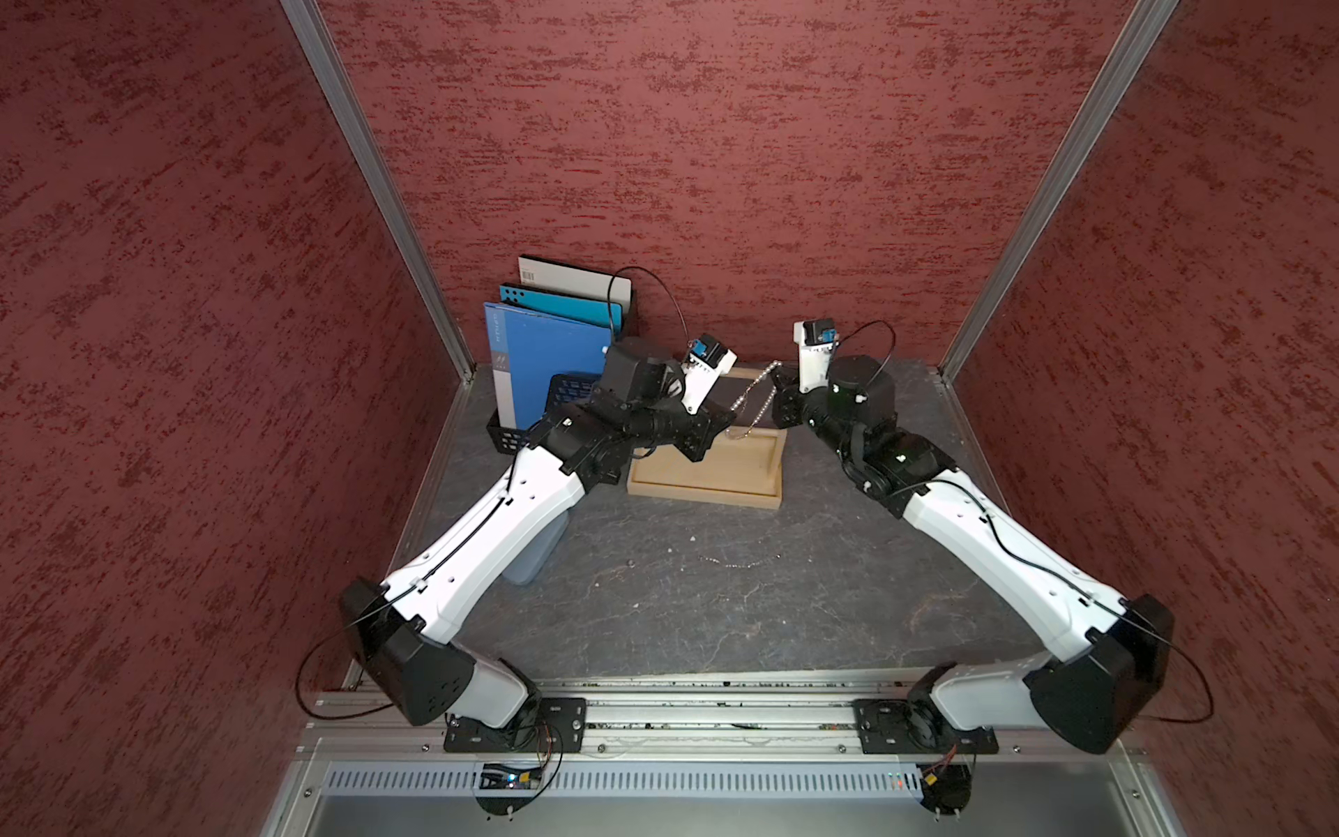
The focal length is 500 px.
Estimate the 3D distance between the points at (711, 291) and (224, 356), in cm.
81.0
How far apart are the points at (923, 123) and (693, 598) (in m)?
0.890
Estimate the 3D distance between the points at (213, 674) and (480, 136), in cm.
84.5
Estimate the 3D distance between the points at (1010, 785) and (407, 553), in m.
1.068
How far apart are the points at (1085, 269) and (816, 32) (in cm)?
59.1
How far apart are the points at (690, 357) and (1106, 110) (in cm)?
80.5
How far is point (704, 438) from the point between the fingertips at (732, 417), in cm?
10.9
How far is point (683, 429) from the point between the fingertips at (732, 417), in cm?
11.4
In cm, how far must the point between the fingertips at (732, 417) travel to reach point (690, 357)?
13.6
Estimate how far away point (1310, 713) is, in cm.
54.7
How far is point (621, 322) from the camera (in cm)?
92.9
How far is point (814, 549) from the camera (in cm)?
94.4
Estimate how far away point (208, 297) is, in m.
0.591
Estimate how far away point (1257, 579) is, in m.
0.598
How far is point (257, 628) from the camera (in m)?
0.666
